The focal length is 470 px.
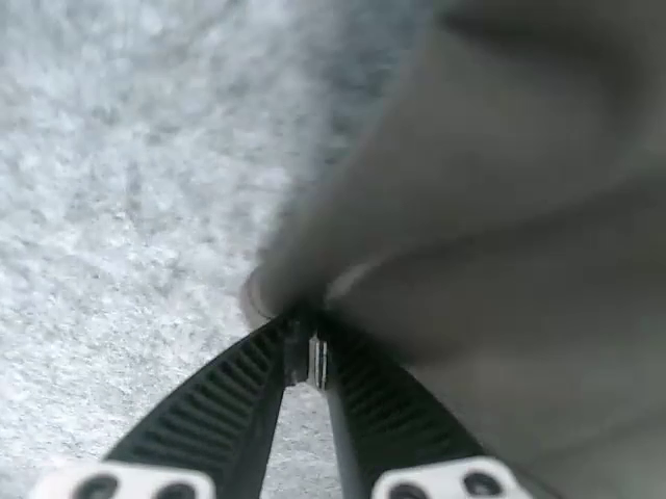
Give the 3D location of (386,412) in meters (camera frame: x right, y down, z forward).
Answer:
(0.009, 0.033, 0.095)

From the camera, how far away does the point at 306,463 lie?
20.3 centimetres

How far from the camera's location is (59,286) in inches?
5.81

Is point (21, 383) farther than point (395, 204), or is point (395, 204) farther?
point (21, 383)

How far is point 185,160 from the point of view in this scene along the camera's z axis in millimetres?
118

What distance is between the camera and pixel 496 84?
0.10m

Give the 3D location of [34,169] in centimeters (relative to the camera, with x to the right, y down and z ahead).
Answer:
(-8.0, -2.1, 12.3)

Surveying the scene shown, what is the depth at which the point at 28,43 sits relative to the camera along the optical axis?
0.339 feet

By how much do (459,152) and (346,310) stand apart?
0.186 ft

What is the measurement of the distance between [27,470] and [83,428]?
0.201ft

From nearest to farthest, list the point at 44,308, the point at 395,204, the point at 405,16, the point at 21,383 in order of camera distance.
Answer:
the point at 405,16, the point at 395,204, the point at 44,308, the point at 21,383

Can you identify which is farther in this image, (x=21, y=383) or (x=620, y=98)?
(x=21, y=383)

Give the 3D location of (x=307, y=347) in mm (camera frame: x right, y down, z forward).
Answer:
(-9, 26, 124)

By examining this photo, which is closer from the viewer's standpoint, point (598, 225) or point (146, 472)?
point (146, 472)

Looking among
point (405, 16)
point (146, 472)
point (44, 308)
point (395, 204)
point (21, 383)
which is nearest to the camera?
point (146, 472)

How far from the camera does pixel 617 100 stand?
99 millimetres

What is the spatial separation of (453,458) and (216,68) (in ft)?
0.30

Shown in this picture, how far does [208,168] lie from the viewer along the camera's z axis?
0.12 meters

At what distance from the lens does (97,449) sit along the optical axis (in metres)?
0.21

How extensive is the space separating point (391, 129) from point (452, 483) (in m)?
0.07

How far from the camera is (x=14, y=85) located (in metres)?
0.11
